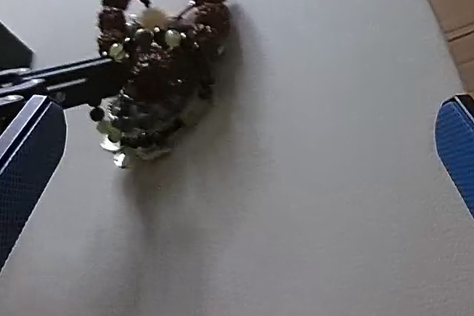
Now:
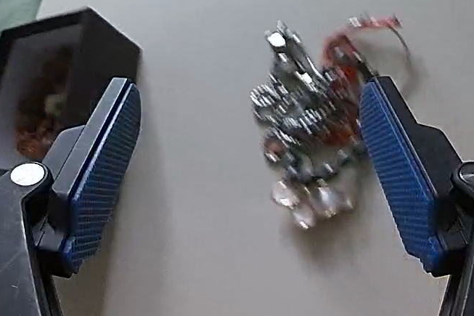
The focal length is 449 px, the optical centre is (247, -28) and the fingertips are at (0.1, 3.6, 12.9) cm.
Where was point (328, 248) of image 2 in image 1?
[149, 195]
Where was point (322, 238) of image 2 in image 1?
[145, 186]
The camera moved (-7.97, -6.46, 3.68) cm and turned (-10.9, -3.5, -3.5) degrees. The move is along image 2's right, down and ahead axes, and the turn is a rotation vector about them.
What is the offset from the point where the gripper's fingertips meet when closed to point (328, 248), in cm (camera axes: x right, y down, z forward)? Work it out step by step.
Match in image 1: (149, 195)
Lens distortion: too large to triangulate
Depth ≈ 18.1 cm
Right of the camera ≈ 3.8 cm
Down from the camera ≈ 13.1 cm
From the fingertips = (right, down, depth) - fingertips = (3.8, 13.1, 18.1) - (0.1, 3.6, 12.9) = (3.7, 9.5, 5.2) cm
Between the fingers? no
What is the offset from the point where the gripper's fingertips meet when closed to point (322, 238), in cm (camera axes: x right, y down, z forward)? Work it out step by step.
Match in image 1: (145, 186)
Lens distortion: too large to triangulate
Depth ≈ 18.5 cm
Right of the camera ≈ 3.6 cm
Down from the camera ≈ 12.7 cm
From the fingertips = (right, down, depth) - fingertips = (3.6, 12.7, 18.5) - (0.1, 3.6, 12.9) = (3.5, 9.1, 5.6) cm
Between the fingers? no
